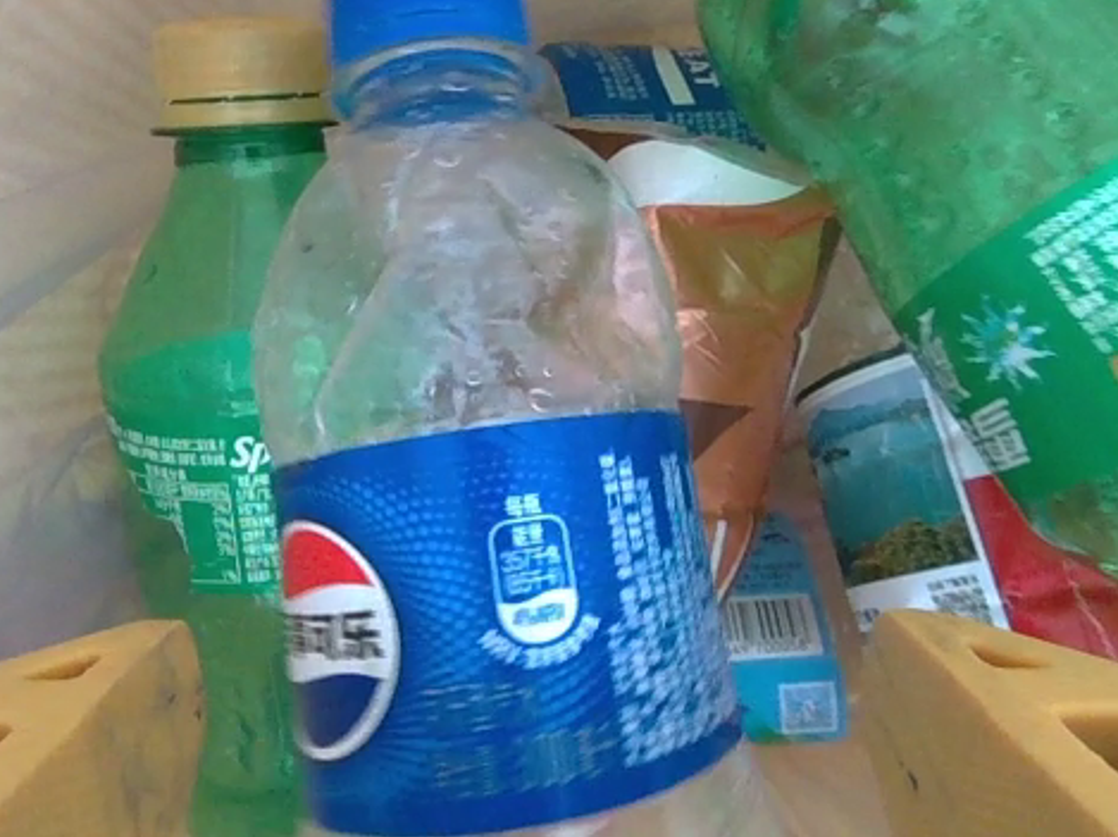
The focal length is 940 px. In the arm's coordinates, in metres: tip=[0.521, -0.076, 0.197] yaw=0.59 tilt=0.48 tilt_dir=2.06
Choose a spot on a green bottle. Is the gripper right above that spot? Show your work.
Green bottle: at (1042, 134)
Where the gripper would land: (527, 639)
Error right in the picture: about 0.067 m
Error up in the picture: about 0.057 m
Picture right, in the arm's axes = (cos(yaw), sin(yaw)) = (cos(0.59), sin(0.59)) = (0.831, 0.556)
Picture up, in the arm's axes = (-sin(yaw), cos(yaw)) = (-0.556, 0.831)
Move = error right * picture right + error up * picture up = 0.067 * (0.831, 0.556) + 0.057 * (-0.556, 0.831) = (0.024, 0.085) m
New position = tip + move = (0.521, -0.076) + (0.024, 0.085) = (0.545, 0.009) m
Length of the move = sqrt(0.024^2 + 0.085^2) = 0.088 m
Lined up (within 0.02 m)? 0.088 >= 0.02, so no
